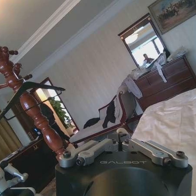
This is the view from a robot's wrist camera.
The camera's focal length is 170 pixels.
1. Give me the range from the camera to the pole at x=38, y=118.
Measured from the camera, the pole at x=38, y=118 is 98 centimeters away.
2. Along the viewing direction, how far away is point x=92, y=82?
The distance from the camera to point x=92, y=82 is 429 centimeters.
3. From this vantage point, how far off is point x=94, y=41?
Looking through the camera, point x=94, y=41 is about 394 centimeters away.
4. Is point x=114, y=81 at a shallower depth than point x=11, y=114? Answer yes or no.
yes
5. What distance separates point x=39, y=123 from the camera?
Point x=39, y=123 is at a depth of 98 centimeters.
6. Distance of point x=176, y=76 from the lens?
Point x=176, y=76 lies at roughly 291 centimeters from the camera.
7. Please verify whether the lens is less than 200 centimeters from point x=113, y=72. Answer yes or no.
no
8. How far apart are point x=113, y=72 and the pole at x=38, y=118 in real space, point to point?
The pole at x=38, y=118 lies at a distance from point x=113, y=72 of about 313 centimeters.
